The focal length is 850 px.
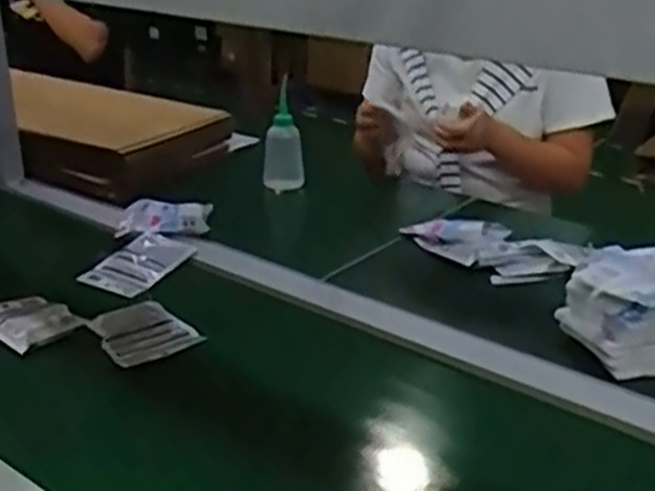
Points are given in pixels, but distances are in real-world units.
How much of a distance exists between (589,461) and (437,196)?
0.537 m

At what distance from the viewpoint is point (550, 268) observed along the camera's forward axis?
108.4 centimetres

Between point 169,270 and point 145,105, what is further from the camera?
point 145,105

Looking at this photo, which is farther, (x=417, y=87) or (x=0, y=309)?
(x=417, y=87)

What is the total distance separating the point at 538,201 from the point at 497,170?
106 millimetres

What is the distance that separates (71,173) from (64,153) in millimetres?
59

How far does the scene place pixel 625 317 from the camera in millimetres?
867

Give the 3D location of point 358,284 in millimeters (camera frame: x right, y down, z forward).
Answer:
(41, 53, 1151)

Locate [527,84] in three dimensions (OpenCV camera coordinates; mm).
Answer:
(336, -269, 1427)

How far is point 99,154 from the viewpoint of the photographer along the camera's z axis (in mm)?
1325

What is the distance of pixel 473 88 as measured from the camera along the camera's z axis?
4.718 ft

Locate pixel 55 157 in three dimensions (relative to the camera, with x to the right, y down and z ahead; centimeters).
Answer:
(-43.5, -14.2, 136.3)

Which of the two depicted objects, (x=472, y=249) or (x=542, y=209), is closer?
(x=472, y=249)

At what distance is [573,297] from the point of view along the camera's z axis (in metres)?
0.923

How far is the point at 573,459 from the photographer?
1073 mm

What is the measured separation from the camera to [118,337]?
3.066ft

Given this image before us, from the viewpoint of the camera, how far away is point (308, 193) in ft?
4.450

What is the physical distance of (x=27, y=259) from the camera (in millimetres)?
1437

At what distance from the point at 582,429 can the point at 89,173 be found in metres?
0.820

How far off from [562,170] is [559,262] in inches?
18.22

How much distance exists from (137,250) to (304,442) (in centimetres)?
33.2

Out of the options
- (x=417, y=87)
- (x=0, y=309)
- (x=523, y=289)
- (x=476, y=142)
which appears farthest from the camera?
(x=417, y=87)

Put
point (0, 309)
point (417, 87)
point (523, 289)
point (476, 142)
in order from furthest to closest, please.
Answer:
point (417, 87), point (476, 142), point (523, 289), point (0, 309)
